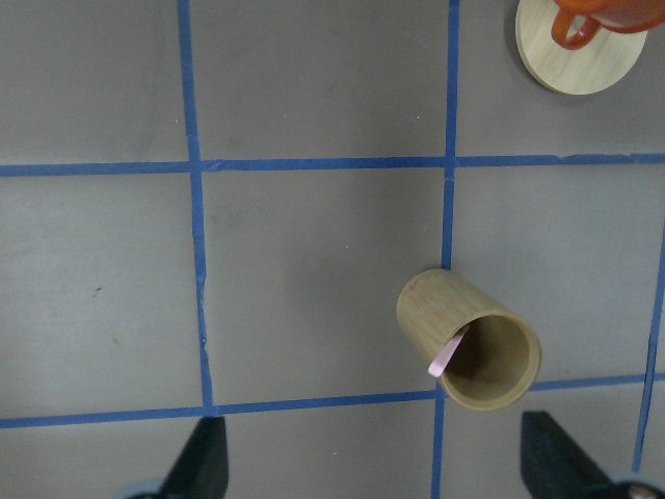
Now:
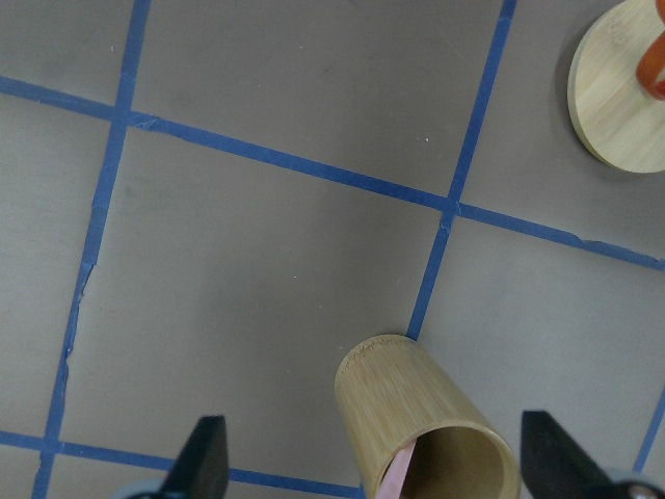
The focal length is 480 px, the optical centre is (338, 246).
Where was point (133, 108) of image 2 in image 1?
[202, 158]
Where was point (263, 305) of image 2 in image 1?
[330, 273]
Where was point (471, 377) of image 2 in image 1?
[500, 286]
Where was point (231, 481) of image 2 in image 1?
[341, 406]
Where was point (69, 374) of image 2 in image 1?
[208, 357]
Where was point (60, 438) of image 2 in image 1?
[214, 403]
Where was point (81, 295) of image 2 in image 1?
[202, 300]
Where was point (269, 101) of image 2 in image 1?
[294, 124]
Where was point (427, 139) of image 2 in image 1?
[418, 117]
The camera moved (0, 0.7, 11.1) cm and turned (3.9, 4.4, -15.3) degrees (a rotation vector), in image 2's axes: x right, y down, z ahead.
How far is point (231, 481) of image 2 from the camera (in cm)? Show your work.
Match in image 1: (341, 406)
Lens distortion: small
With the camera's turn undone = (341, 406) rotated by (-3.9, -4.4, 15.3) degrees = (256, 434)
Disparity in y = 434 - 481 = -47 px
Pixels from centre = 434 - 246 = 188 px
Depth = (focal length * move down - pixels from centre * move ahead) / disparity = (480 * 0.7 - 188 * 11.1) / (-47) = (336 - 2086.8) / (-47) = -1750.8 / (-47) = 37.3 cm
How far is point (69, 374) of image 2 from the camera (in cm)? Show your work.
Match in image 1: (208, 357)
Lens distortion: small
With the camera's turn undone = (208, 357) rotated by (-3.9, -4.4, 15.3) degrees = (135, 350)
Disparity in x = 135 - 69 = 66 px
Pixels from centre = 135 - 338 = -203 px
Depth = (focal length * move right - pixels from centre * move ahead) / disparity = (480 * 0 - (-203) * 11.1) / 66 = (0 - (-2253.3)) / 66 = 2253.3 / 66 = 34.1 cm
